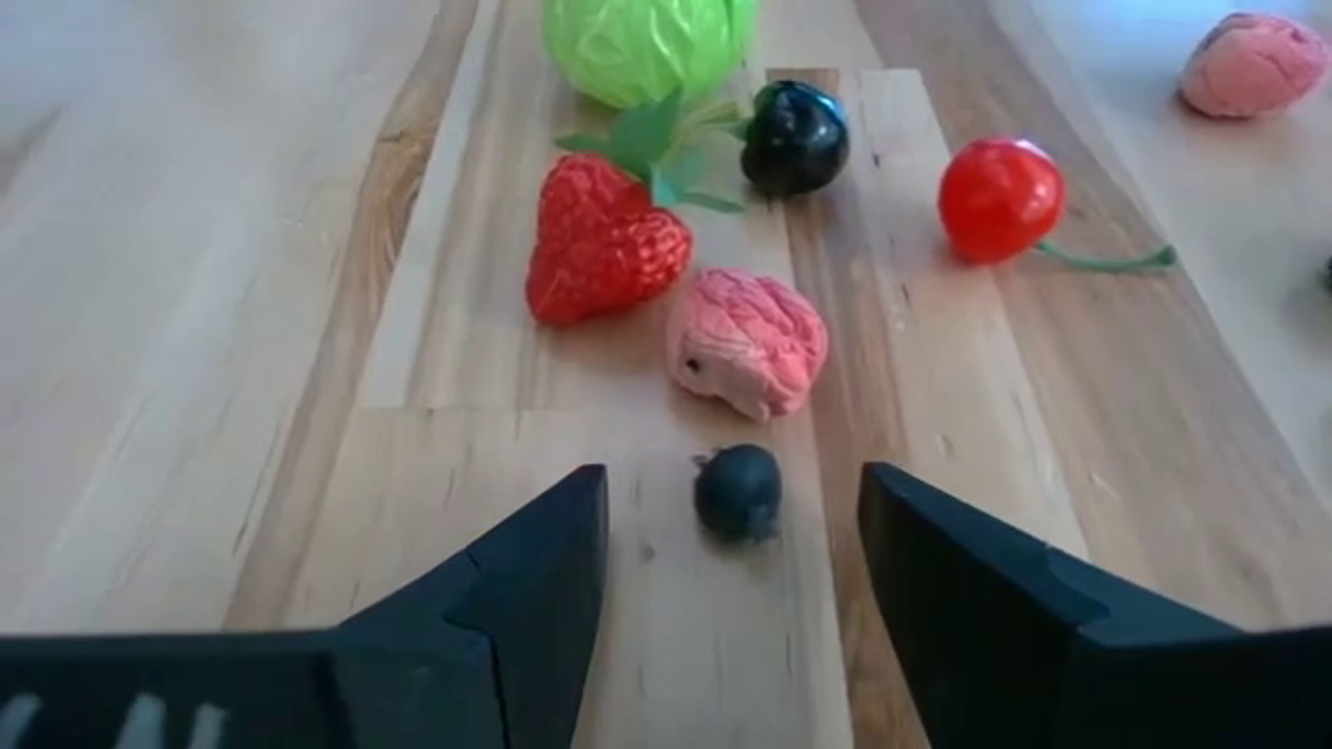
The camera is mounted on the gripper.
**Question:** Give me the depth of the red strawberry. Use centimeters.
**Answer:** 12.2 centimetres

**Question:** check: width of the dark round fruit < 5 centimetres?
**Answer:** Yes

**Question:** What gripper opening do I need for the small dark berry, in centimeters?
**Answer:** 1.4 centimetres

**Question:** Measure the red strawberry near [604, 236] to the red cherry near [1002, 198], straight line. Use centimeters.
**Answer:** 8.0 centimetres

